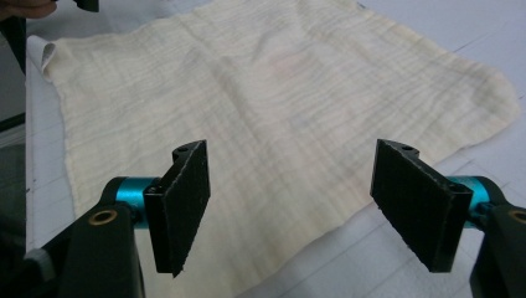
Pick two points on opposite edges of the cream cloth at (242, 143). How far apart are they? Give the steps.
Real span ~ 30.7 cm
Edges: (72, 186), (504, 79)
Span in the image = sqrt((504 - 72)**2 + (186 - 79)**2) = 445 px
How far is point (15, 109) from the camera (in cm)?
118.5
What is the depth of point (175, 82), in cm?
23.1
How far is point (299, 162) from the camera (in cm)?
16.6
